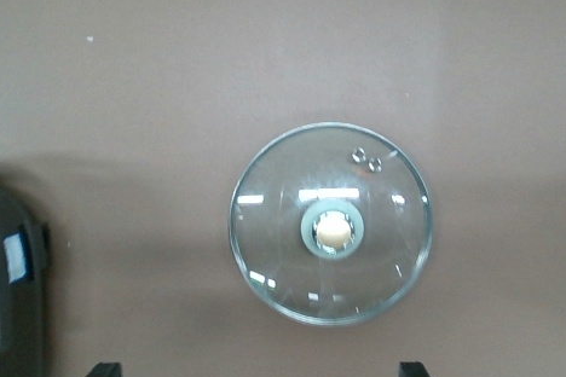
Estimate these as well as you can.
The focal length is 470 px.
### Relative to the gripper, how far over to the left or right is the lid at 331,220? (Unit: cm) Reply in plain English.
In the left-right direction, the lid at 331,220 is displaced from the claw by 5.4 cm right.

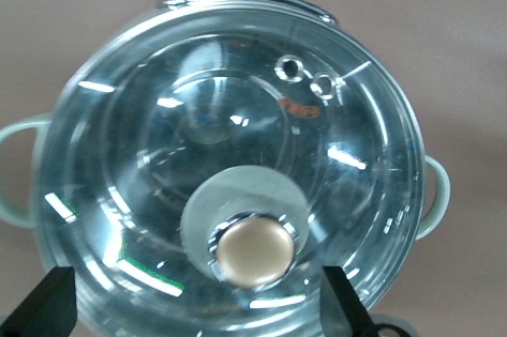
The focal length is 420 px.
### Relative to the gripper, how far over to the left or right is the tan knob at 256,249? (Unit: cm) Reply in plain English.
In the left-right direction, the tan knob at 256,249 is displaced from the claw by 2.5 cm right.

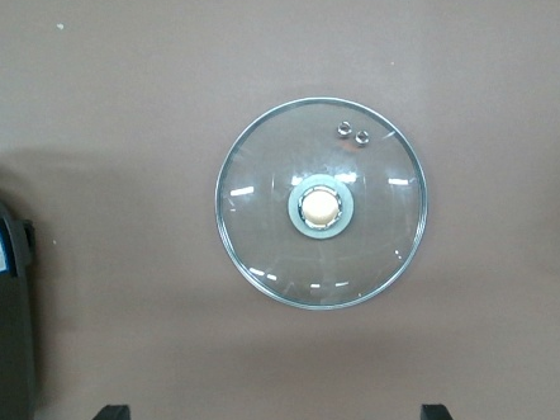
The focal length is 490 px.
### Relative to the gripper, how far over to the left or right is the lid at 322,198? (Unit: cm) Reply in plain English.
In the left-right direction, the lid at 322,198 is displaced from the claw by 2.5 cm right.

